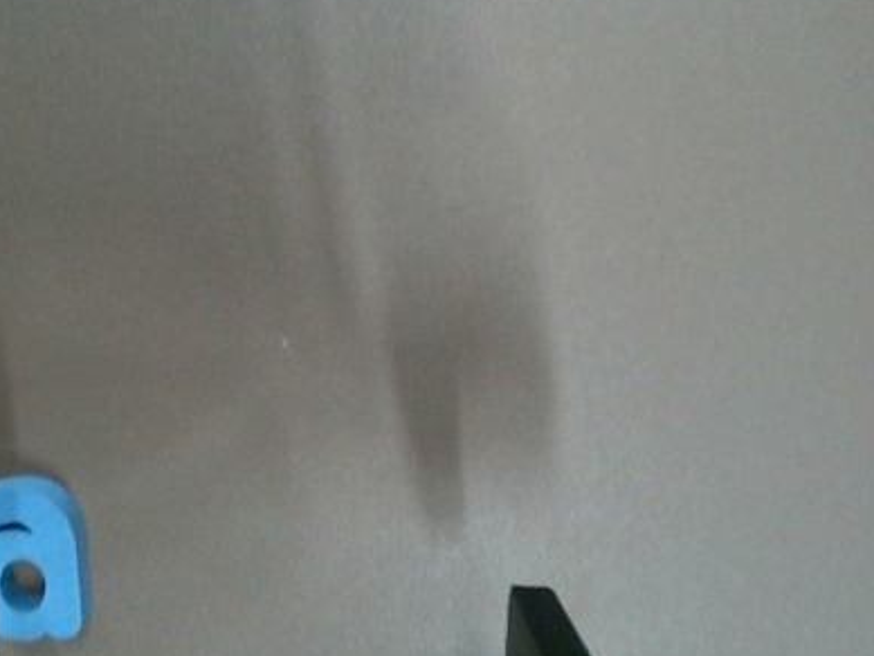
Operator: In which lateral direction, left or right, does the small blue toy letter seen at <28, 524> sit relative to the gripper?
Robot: left
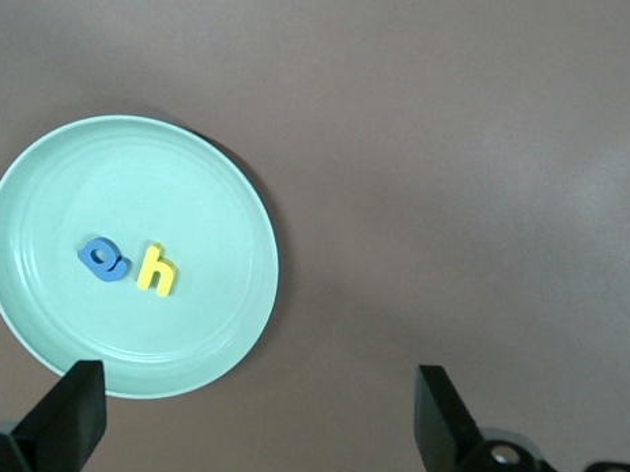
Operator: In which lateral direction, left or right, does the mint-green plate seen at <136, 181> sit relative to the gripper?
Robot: left
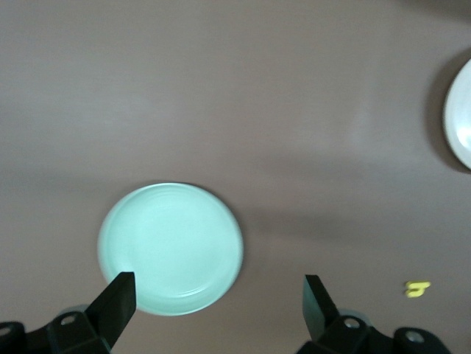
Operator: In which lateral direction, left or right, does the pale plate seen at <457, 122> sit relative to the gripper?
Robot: right
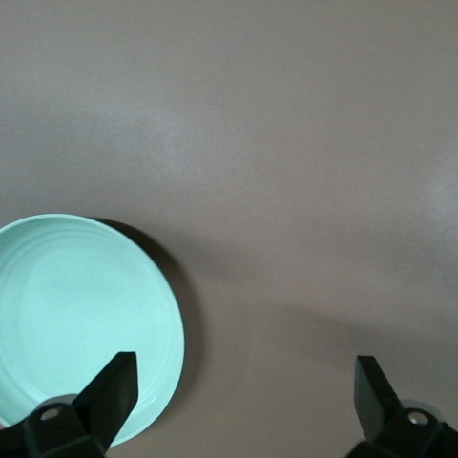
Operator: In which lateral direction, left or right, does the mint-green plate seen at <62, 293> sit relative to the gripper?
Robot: left
